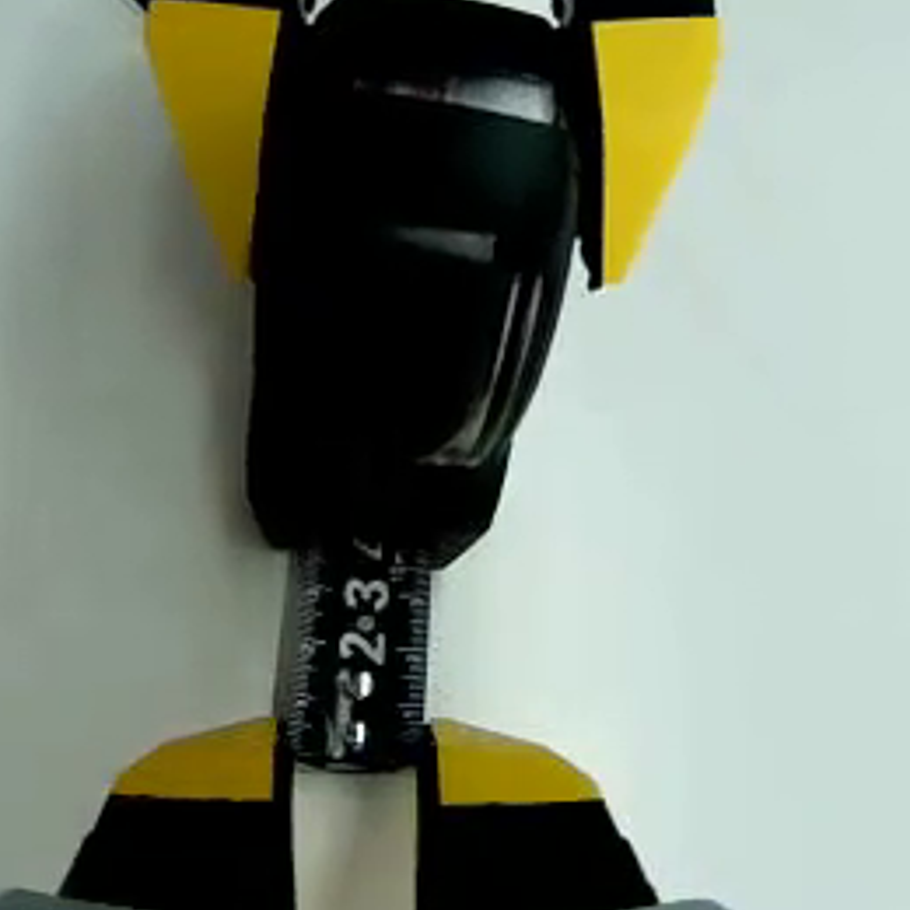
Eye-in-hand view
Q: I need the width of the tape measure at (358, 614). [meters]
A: 0.024 m
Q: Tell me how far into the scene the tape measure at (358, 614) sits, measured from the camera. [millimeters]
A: 123 mm
